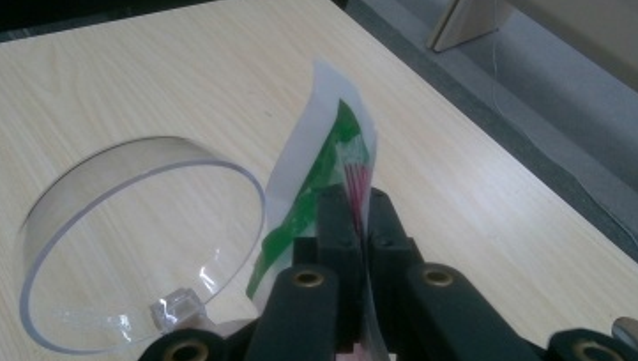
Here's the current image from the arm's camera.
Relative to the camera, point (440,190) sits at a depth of 368mm.
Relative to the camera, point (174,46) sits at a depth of 400mm.
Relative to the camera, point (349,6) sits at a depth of 1785mm.
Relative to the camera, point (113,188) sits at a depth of 94mm.
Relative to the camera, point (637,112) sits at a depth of 1804mm.
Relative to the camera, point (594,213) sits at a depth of 1350mm.
